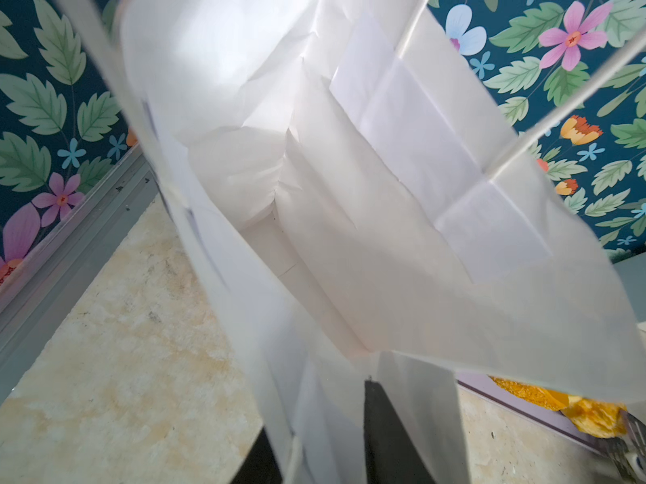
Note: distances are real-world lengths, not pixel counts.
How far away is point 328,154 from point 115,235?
27.7cm

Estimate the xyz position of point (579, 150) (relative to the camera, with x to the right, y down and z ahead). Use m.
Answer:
(0.423, -0.142, 0.422)

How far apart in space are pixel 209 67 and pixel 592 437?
583mm

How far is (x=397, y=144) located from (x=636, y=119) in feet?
1.626

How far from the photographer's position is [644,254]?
50.8 centimetres

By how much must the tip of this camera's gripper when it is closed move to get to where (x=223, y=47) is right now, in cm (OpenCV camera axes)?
(-4.6, -12.5, 1.8)

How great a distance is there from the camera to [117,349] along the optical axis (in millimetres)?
258

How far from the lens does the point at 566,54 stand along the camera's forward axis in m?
0.340

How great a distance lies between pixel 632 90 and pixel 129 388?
681 millimetres

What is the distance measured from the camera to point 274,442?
0.066 meters

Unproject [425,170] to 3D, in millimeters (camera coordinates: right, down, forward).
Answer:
(51, -33, 131)

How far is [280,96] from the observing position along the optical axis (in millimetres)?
162

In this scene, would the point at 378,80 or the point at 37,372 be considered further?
the point at 37,372

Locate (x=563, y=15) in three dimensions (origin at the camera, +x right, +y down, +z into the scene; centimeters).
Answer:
(29.4, -26.0, 31.5)

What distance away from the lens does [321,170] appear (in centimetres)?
19.6

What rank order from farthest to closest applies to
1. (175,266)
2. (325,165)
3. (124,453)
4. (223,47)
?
(175,266)
(124,453)
(325,165)
(223,47)

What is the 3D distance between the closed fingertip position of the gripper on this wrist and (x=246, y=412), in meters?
0.212

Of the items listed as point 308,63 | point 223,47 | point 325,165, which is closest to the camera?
point 223,47

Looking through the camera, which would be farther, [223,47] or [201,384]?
[201,384]

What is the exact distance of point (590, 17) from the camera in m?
0.310

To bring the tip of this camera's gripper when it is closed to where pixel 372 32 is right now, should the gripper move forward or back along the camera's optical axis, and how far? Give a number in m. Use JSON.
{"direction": "forward", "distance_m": 0.028}

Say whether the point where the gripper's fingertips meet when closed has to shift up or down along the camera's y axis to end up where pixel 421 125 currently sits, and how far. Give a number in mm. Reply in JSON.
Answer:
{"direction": "up", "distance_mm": 102}

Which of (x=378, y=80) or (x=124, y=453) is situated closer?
(x=378, y=80)

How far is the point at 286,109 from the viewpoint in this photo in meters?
0.175

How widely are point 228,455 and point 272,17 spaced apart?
30.4 cm

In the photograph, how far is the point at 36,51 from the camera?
0.256m

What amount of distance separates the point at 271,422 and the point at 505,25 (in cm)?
47.5
